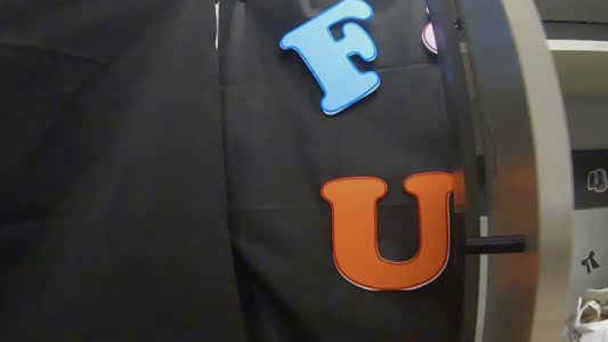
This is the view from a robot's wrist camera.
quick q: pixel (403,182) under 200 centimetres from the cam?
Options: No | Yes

Yes

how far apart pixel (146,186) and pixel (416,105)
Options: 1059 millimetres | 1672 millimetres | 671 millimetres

671 millimetres

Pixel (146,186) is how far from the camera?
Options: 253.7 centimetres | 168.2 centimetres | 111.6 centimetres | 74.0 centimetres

74.0 centimetres

